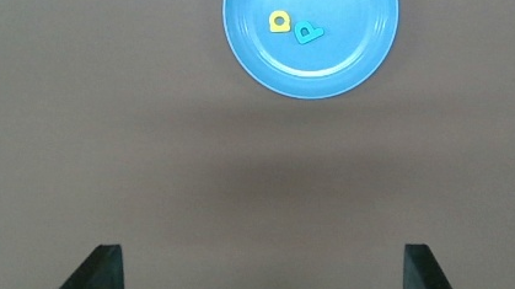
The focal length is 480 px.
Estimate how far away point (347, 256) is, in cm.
60.2
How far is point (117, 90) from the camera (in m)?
0.575
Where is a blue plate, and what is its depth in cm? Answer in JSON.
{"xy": [267, 52], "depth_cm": 56.0}
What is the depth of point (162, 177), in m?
0.590
